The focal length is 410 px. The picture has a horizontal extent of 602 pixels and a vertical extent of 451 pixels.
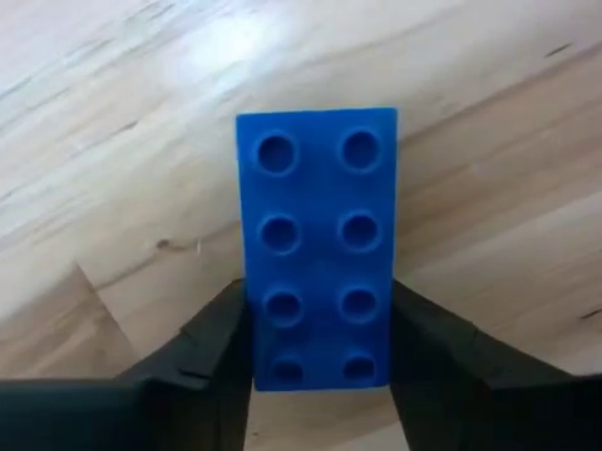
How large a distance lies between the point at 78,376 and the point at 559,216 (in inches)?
5.43

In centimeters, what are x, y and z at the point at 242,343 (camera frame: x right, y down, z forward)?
(-1.1, 2.3, 7.9)

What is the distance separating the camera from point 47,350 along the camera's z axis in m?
0.110

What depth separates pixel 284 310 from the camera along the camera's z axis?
89mm

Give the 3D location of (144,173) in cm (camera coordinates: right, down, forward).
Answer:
(-3.9, -1.3, 9.8)

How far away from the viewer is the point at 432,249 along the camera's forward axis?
0.107 meters

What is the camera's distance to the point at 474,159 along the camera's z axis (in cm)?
10.1

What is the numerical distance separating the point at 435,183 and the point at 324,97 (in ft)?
0.114

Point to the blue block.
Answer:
[317,244]

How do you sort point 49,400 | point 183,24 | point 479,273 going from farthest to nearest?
point 479,273, point 183,24, point 49,400

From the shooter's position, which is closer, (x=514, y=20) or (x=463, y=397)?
(x=463, y=397)

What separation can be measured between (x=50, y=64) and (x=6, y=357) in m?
0.083

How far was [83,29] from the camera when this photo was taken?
0.088m

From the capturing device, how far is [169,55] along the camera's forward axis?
0.091m

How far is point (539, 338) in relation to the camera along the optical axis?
116 millimetres

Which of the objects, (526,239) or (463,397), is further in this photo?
(526,239)

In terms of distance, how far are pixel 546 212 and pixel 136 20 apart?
109 mm

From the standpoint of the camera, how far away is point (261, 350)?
0.091 metres
